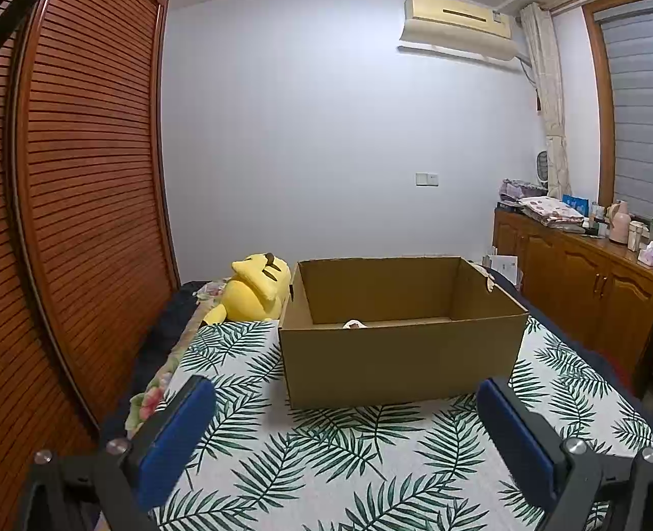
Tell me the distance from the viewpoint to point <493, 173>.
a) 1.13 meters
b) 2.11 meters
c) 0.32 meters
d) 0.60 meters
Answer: b)
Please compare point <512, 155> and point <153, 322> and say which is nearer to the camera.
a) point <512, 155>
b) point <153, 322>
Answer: b)
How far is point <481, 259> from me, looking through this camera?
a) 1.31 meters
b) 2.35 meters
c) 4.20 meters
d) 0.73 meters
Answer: b)
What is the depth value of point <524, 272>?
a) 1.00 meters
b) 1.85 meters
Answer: b)
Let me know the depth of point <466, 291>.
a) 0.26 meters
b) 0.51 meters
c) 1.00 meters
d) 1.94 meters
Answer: b)
